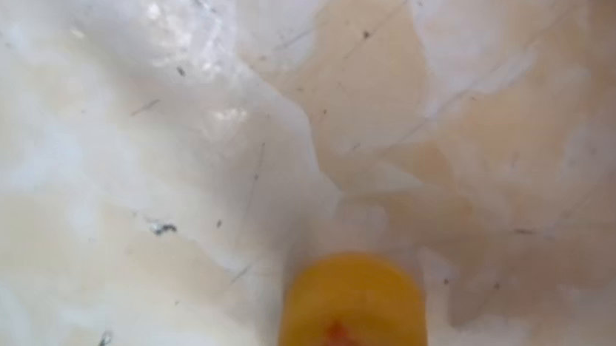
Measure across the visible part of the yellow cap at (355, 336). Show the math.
Real size ≈ 2.7 cm
Endpoints: (279, 336), (426, 336)
Size in the image = 426 - 279 = 147 px
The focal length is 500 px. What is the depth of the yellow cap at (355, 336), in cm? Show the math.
Depth = focal length * real size / size in the image = 500 * 2.7 / 147 = 9.2 cm
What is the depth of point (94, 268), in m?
0.104
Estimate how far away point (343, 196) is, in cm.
9.7
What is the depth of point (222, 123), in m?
0.093
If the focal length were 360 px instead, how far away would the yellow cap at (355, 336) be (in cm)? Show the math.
Depth = focal length * real size / size in the image = 360 * 2.7 / 147 = 6.6 cm
